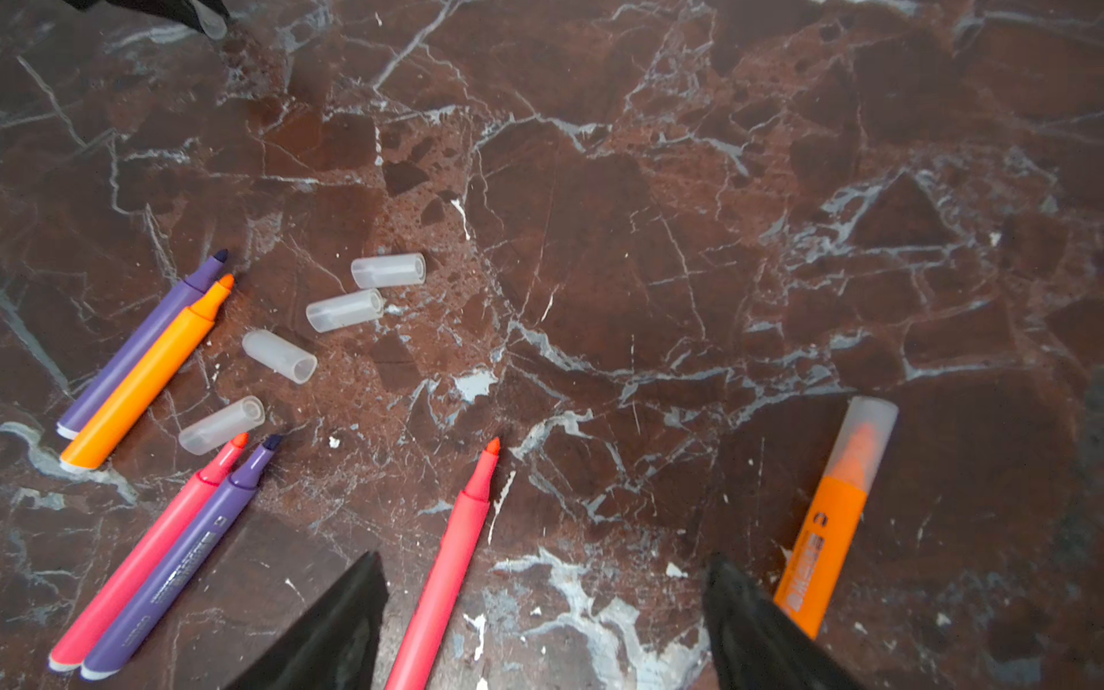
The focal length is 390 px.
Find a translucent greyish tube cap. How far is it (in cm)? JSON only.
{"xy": [289, 360], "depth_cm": 20.2}
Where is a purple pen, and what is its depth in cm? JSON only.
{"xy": [197, 283], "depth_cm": 22.5}
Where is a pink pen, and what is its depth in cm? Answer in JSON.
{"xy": [86, 631], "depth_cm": 18.0}
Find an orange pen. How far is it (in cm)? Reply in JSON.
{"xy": [814, 566], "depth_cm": 14.7}
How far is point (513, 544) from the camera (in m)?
0.176
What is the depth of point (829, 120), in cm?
20.6
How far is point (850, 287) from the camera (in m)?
0.183
